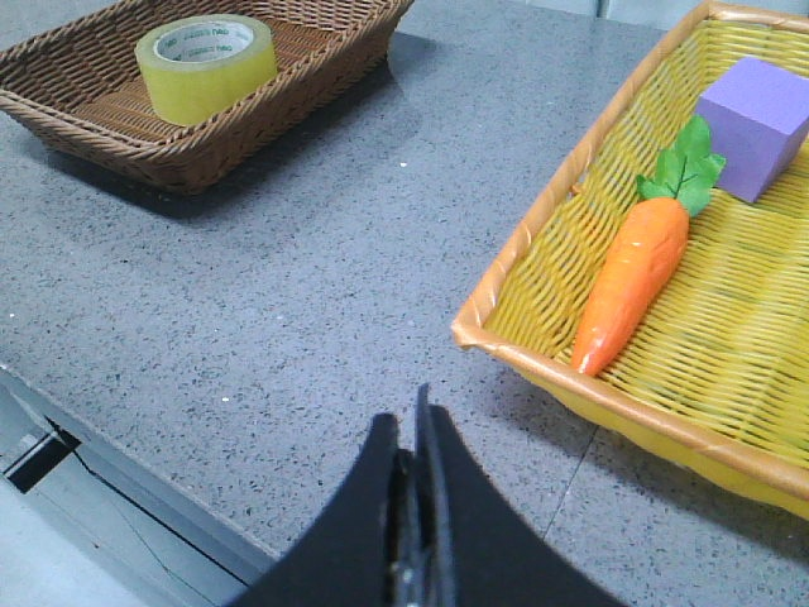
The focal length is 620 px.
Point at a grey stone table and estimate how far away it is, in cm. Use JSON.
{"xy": [305, 291], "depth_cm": 39.5}
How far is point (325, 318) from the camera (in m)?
0.378
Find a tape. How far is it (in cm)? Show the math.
Pixel: (205, 66)
Endpoints: (146, 85), (273, 44)
Apparent size = √((273 − 146)² + (85 − 44)²) = 133 px
Actual size ≈ 10.7 cm
Depth = focal length × actual size / apparent size = 620 × 10.7 / 133 = 49.9 cm
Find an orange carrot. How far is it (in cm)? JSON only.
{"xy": [632, 280], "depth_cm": 33.8}
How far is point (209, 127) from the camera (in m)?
0.414
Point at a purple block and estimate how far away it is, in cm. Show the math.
Pixel: (755, 120)
Endpoints: (698, 100), (796, 149)
Apparent size = √((796 − 698)² + (149 − 100)²) = 110 px
Actual size ≈ 7.0 cm
Depth = focal length × actual size / apparent size = 620 × 7.0 / 110 = 39.5 cm
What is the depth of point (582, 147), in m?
0.386
